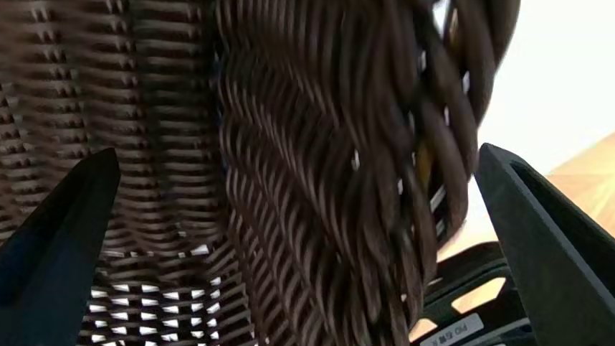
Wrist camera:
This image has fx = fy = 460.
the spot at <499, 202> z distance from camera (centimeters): 11.7
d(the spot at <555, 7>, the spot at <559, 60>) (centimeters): 2.5
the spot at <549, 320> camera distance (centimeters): 9.8
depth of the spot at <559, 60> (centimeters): 21.3
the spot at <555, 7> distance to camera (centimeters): 19.9
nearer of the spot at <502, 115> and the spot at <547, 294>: spot at <547, 294>
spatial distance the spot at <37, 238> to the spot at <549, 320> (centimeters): 10.4
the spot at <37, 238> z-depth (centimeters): 8.6
